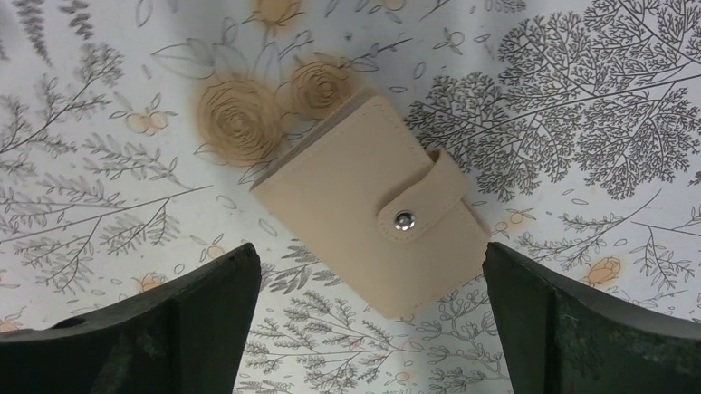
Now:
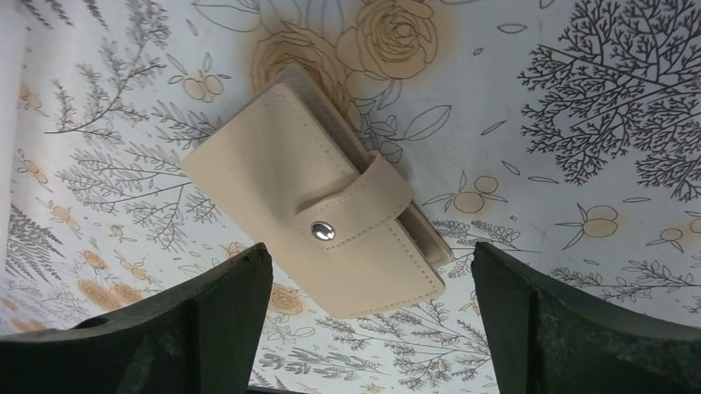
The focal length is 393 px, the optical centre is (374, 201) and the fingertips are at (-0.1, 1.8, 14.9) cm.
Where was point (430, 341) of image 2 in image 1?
[339, 347]
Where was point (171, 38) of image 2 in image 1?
[123, 79]
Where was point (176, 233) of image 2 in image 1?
[79, 270]
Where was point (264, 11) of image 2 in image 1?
[217, 64]
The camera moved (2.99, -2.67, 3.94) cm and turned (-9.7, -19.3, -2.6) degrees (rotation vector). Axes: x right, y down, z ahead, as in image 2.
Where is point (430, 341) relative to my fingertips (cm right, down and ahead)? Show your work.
Match in image 1: (339, 347)
Lens distortion: small
Without the rotation = (339, 347) rotated by (9.7, 19.3, 2.6) degrees = (467, 278)
Shift in y = 278 - 341 = -63 px
Pixels from centre = 278 - 201 = 77 px
Depth = (focal length * move down - pixels from centre * move ahead) / shift = (393 * (-2.67) - 77 * 3.94) / (-63) = (-1049.31 - 303.38) / (-63) = -1352.69 / (-63) = 21.5 cm
Right of the camera = (x - centre x) * depth / focal length = (430 - 374) * 21.5 / 393 = 3.1 cm
Down from the camera = (y - centre y) * depth / focal length = (341 - 201) * 21.5 / 393 = 7.7 cm
Offset = (right, down, depth) - fingertips = (3.1, 7.7, 21.5) - (-0.1, 1.8, 14.9) = (3.2, 5.9, 6.6) cm
Would the fingertips close on that exact spot? no
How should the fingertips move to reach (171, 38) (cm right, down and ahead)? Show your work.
Match in image 1: (123, 79)
Lens distortion: small
Without the rotation = (123, 79) rotated by (9.7, 19.3, 2.6) degrees = (278, 16)
Shift in x = 278 - 171 = 107 px
Pixels from centre = 278 - 374 = -96 px
Depth = (focal length * move right - pixels from centre * move ahead) / shift = (393 * 2.99 - (-96) * 3.94) / 107 = (1175.07 - (-378.24)) / 107 = 1553.31 / 107 = 14.5 cm
Right of the camera = (x - centre x) * depth / focal length = (171 - 374) * 14.5 / 393 = -7.5 cm
Down from the camera = (y - centre y) * depth / focal length = (38 - 201) * 14.5 / 393 = -6.0 cm
Offset = (right, down, depth) - fingertips = (-7.5, -6.0, 14.5) - (-0.1, 1.8, 14.9) = (-7.4, -7.8, -0.4) cm
Would the fingertips close on that exact spot? no
